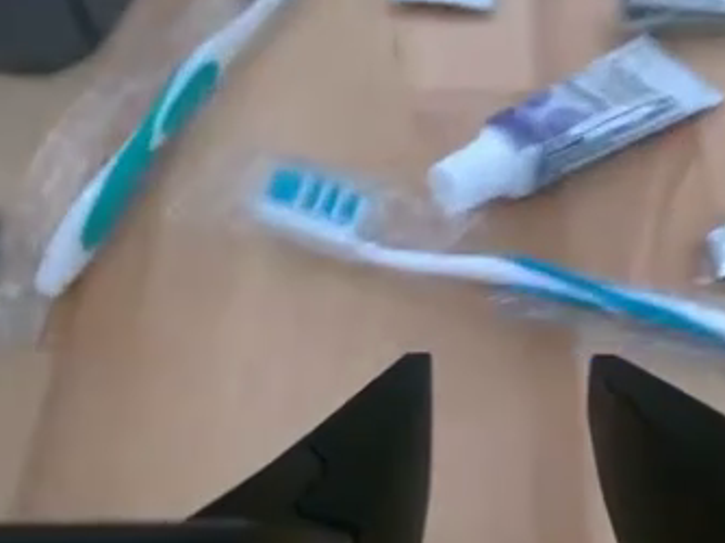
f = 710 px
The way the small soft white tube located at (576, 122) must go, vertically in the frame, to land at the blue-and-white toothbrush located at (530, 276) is down.
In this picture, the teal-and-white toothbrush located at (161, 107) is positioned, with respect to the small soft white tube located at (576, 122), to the left.
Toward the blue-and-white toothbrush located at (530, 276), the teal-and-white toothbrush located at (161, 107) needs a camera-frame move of 10.9 centimetres right, 5.1 centimetres down and 2.7 centimetres back.
